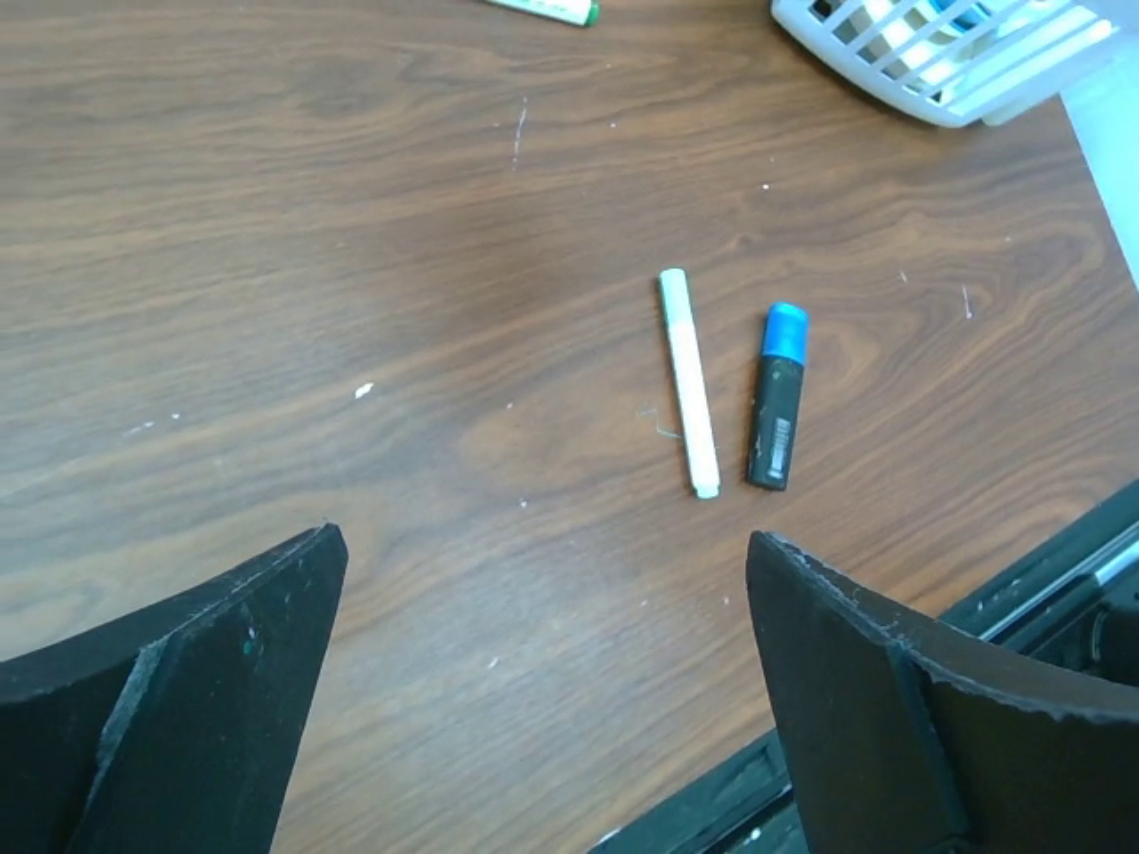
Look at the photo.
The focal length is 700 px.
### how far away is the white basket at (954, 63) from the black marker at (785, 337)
246 mm.

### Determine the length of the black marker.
106 mm.

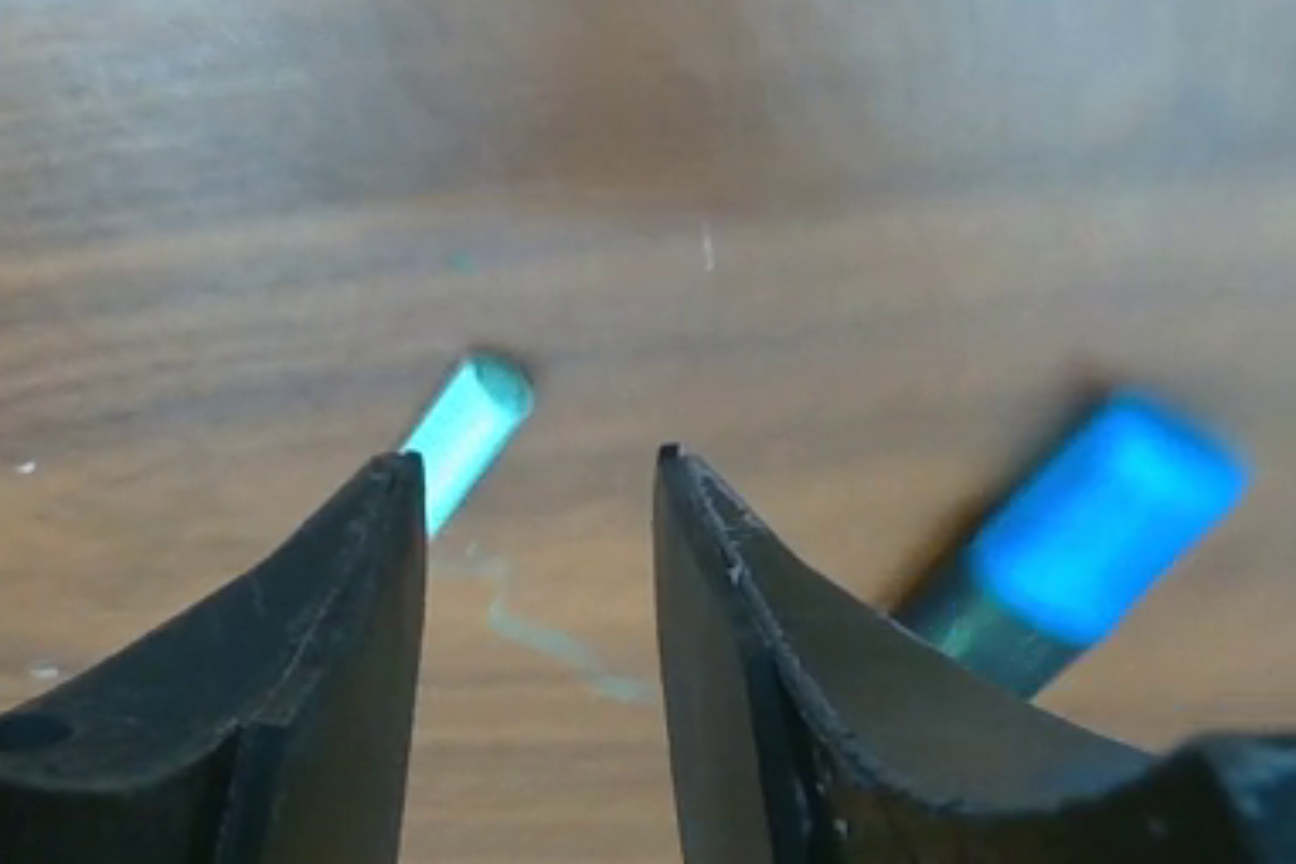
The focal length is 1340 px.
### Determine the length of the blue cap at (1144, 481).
37 mm.

